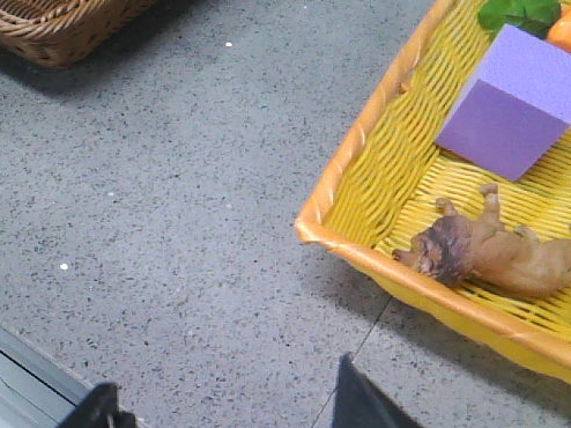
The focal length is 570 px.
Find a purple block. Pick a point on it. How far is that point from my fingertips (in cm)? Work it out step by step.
Where the fingertips would meet: pixel (234, 420), depth ~ 11.7 cm
Purple block: pixel (519, 101), depth ~ 33.4 cm
Ahead = object depth - fingertip depth = 33.4 - 11.7 = 21.7 cm
Right of the fingertips ~ 17.2 cm
Down from the fingertips ~ -12.7 cm
Straight-line distance = sqrt(ahead**2 + right**2 + down**2) = sqrt(21.7**2 + 17.2**2 + (-12.7)**2) = 30.5 cm
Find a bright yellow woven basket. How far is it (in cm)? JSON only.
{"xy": [383, 179], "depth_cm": 34.3}
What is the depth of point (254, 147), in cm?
40.9
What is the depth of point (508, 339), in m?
0.259
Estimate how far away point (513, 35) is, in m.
0.359
